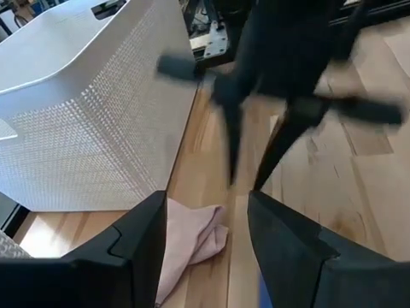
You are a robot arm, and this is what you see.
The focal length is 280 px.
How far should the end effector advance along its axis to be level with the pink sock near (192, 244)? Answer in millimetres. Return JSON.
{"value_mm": 150}
